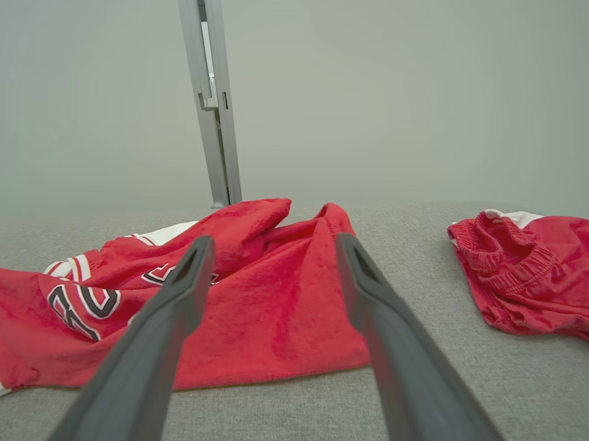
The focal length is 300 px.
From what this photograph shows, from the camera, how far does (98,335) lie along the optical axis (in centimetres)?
20.2

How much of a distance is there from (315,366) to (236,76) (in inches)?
23.31

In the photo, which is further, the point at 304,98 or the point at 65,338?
the point at 304,98

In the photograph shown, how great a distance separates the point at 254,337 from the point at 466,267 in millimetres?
216

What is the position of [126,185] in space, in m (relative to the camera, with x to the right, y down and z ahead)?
(-0.425, -0.088, 0.728)

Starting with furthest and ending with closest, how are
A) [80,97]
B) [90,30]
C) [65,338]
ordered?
[80,97]
[90,30]
[65,338]

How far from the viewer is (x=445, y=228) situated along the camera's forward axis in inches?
15.34

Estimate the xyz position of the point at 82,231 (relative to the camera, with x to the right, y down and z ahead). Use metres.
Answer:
(-0.289, 0.016, 0.384)

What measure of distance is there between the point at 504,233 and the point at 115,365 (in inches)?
13.64

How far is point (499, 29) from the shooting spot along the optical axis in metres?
0.594

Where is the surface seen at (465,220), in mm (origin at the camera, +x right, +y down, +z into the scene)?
(185, 0, 345)

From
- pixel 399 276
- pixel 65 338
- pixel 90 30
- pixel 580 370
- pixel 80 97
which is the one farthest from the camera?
pixel 80 97

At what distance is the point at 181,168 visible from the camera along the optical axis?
71.1 centimetres

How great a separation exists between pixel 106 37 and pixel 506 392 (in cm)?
80.0

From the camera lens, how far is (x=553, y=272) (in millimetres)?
252

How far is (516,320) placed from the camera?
0.786 feet

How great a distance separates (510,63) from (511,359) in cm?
63.1

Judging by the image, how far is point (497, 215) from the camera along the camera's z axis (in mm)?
318

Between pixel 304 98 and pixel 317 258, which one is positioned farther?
pixel 304 98

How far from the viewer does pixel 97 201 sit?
29.41 inches

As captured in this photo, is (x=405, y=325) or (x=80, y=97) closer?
(x=405, y=325)

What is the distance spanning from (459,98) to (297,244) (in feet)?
1.937

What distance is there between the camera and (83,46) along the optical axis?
1.883 ft
